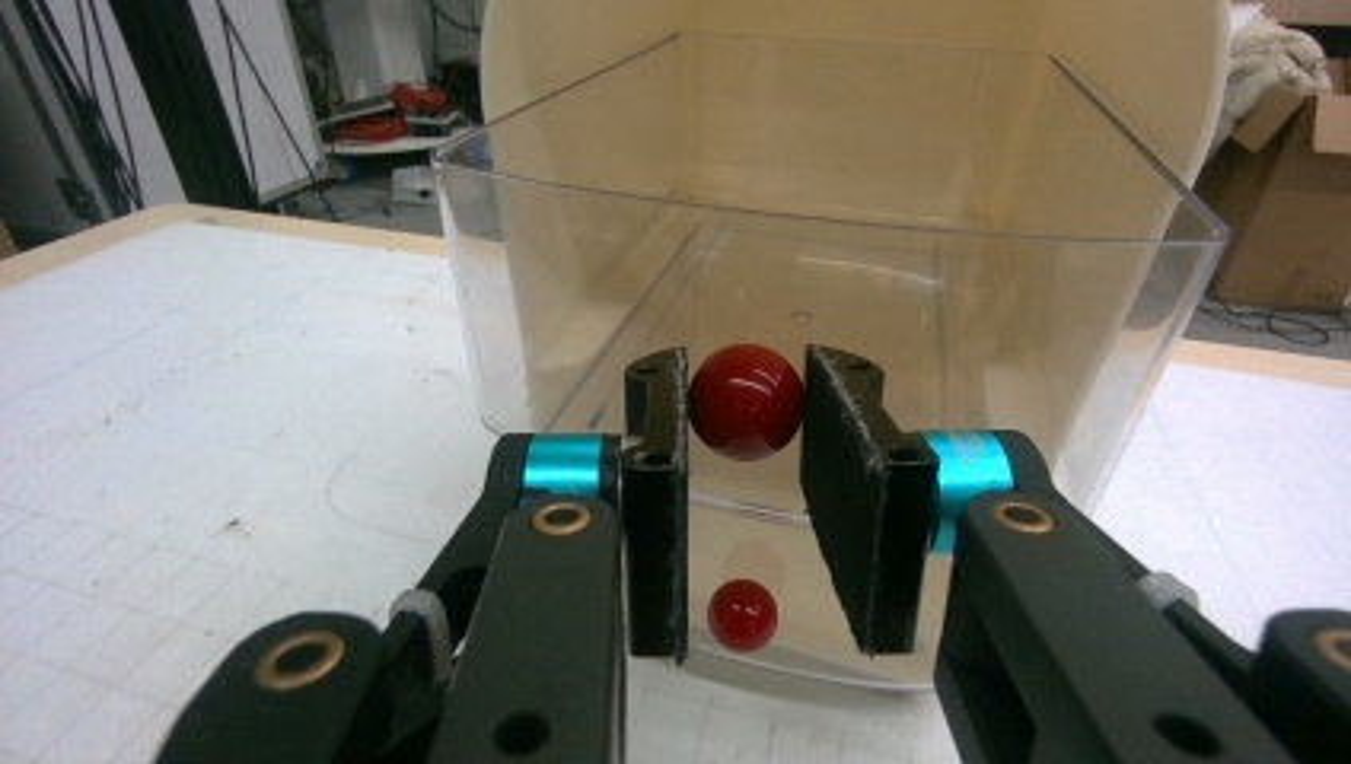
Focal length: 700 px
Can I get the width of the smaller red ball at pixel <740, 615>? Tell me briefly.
Around 1.6 centimeters across.

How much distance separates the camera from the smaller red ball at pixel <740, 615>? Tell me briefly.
Approximately 16.4 centimeters.

